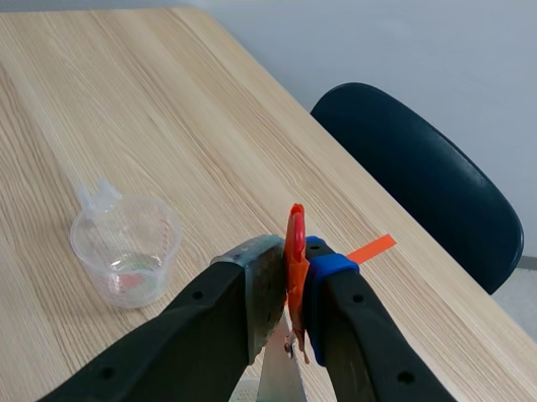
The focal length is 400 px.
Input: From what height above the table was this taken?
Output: 0.403 meters
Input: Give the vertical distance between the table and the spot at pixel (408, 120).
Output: 0.067 meters
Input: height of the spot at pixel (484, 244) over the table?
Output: 0.024 meters
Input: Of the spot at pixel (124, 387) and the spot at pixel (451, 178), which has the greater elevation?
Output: the spot at pixel (124, 387)
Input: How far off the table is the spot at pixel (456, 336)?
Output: 0.000 meters
